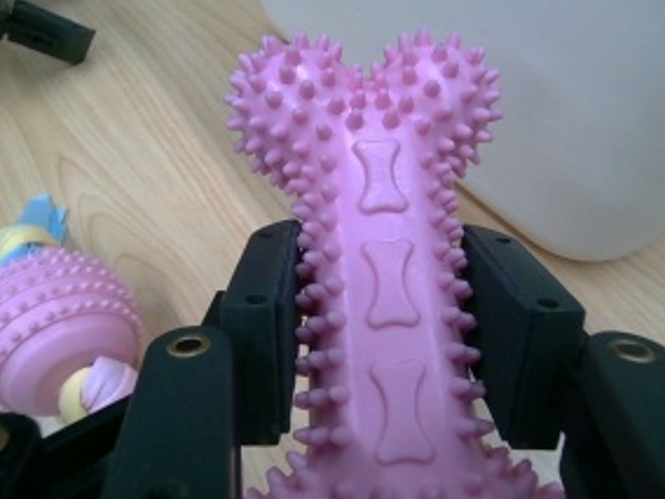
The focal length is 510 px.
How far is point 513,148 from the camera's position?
0.178 m

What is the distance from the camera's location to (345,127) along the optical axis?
0.109 m

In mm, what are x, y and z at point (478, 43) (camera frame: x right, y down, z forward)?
(46, -65, 158)

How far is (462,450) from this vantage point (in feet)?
0.248

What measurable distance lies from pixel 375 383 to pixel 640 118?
10.6cm

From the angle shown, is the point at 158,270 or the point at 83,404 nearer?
the point at 83,404

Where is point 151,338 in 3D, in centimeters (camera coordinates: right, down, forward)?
(-7.4, 3.6, 20.9)

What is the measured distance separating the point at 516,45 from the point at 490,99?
0.049m

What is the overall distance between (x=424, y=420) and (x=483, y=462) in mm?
10

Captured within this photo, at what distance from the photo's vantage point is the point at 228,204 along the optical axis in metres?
0.241

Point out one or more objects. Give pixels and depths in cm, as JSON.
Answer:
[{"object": "pink spiky rubber bone", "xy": [375, 284], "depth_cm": 8.9}]

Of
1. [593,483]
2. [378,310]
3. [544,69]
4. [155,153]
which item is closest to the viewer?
[593,483]

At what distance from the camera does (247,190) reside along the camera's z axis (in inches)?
9.60

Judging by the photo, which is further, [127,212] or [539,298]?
[127,212]

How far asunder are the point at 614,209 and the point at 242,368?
142 mm

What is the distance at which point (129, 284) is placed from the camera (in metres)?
0.223

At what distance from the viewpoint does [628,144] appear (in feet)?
0.460

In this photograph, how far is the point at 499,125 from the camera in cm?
17.7
